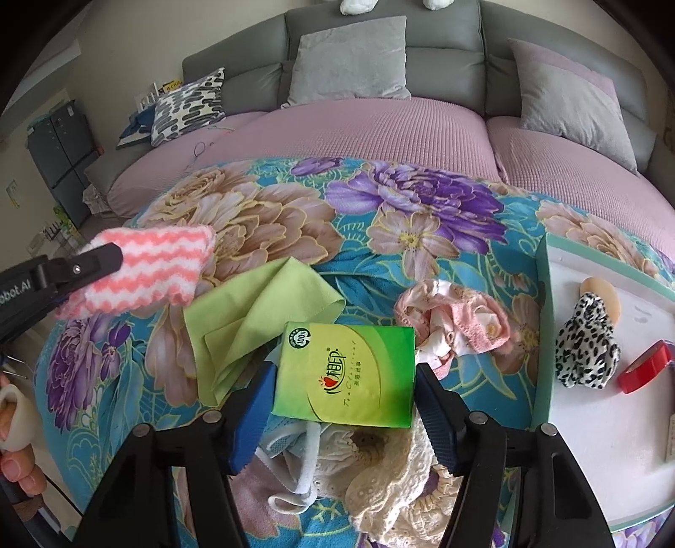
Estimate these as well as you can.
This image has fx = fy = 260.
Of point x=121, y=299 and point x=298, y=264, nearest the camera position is point x=121, y=299.
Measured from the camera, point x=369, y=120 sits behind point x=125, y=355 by 25.1 cm.
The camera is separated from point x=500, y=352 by 15.3 cm.
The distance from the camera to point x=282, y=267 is 19.1 cm.
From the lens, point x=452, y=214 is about 23.7 cm away.
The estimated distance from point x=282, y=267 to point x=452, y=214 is 17.4 cm.
